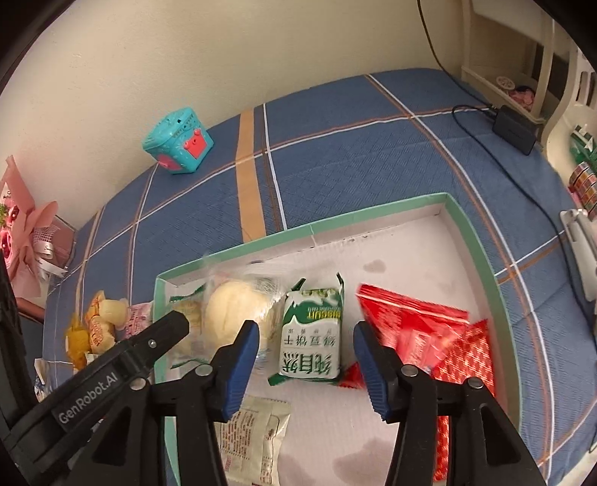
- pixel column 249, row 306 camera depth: 6.0 inches
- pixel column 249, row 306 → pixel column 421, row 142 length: 9.9 inches
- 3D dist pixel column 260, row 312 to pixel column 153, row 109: 17.6 inches
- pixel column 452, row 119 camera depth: 9.3 inches
